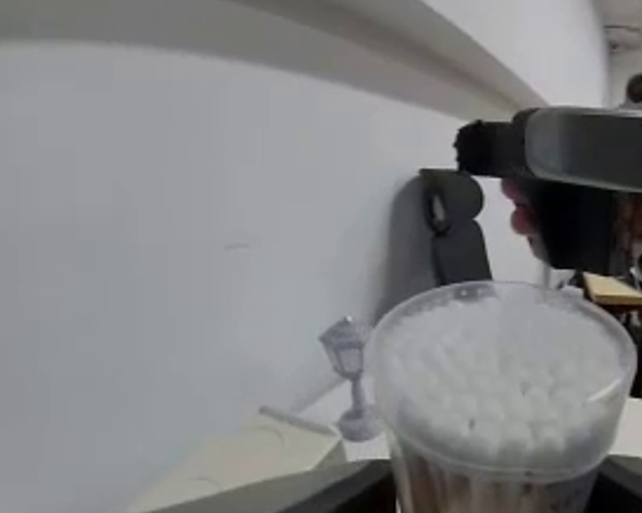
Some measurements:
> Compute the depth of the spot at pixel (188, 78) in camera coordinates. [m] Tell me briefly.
The depth of the spot at pixel (188, 78) is 0.527 m.
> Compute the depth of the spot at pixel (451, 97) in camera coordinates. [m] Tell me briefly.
The depth of the spot at pixel (451, 97) is 0.997 m.
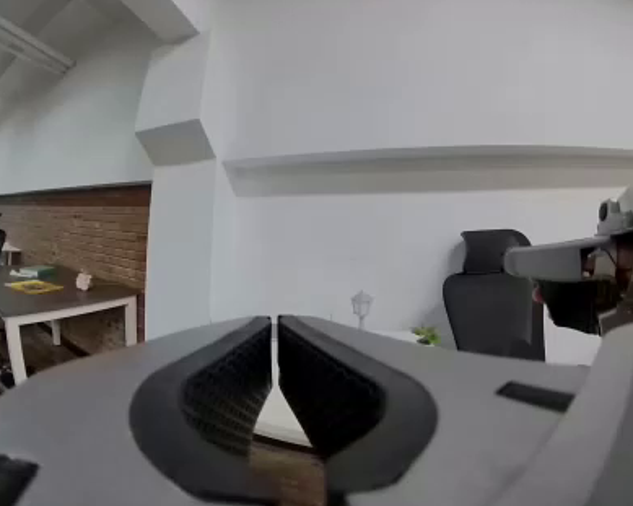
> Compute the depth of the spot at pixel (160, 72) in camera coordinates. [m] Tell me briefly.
The depth of the spot at pixel (160, 72) is 0.848 m.
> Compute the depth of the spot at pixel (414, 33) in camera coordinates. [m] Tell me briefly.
The depth of the spot at pixel (414, 33) is 0.825 m.
